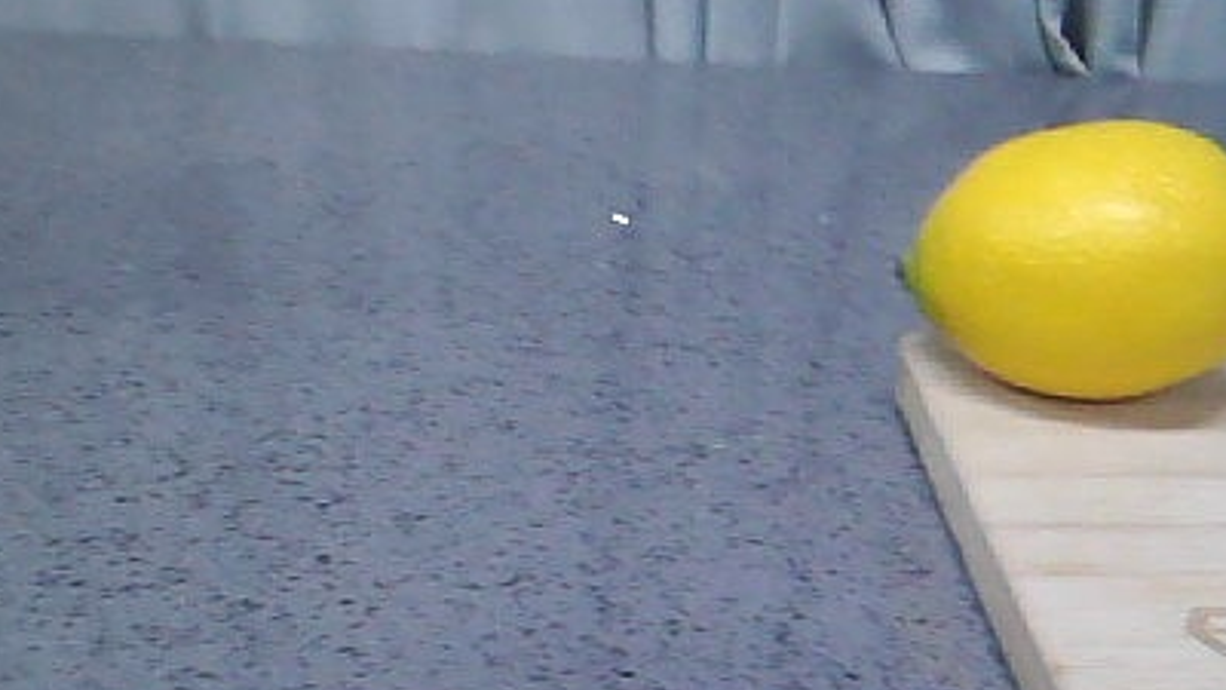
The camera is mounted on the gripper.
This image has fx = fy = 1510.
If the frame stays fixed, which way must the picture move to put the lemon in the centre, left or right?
left

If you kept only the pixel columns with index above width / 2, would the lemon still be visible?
yes

